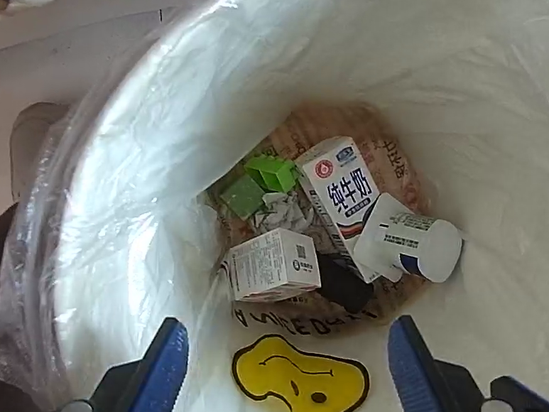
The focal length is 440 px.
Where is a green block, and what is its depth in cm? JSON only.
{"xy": [277, 172], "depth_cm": 34.8}
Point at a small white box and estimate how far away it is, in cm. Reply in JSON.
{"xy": [273, 265], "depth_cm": 32.6}
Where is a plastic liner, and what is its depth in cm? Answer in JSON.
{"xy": [533, 140], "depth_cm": 18.8}
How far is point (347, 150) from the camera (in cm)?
34.3
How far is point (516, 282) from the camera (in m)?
0.250
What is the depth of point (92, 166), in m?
0.107
